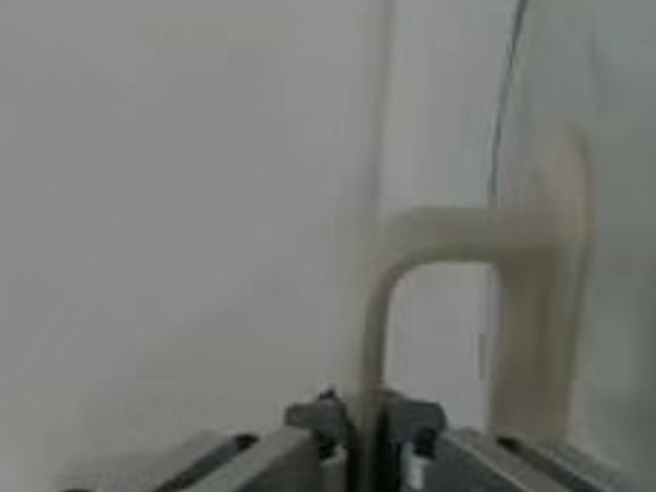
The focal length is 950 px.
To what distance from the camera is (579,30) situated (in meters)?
0.29

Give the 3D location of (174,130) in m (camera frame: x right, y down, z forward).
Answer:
(-0.087, -0.065, 0.532)

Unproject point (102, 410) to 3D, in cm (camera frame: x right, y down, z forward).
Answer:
(-14.2, 10.2, 60.0)

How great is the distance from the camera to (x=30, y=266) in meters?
0.56

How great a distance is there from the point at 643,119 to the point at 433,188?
18.8cm

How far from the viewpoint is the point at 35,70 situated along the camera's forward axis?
20.01 inches

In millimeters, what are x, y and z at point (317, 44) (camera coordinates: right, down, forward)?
(-6, -112, 521)

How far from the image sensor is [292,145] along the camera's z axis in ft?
1.78

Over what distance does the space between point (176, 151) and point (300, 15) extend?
104mm

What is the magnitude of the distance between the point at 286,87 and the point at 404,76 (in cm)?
7.3

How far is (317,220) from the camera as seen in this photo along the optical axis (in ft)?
1.85

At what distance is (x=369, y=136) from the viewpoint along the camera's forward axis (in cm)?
54.6

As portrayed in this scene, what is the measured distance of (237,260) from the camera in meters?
0.57

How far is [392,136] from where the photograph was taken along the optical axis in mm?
525

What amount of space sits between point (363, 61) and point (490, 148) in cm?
17.2

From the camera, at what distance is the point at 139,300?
573 mm
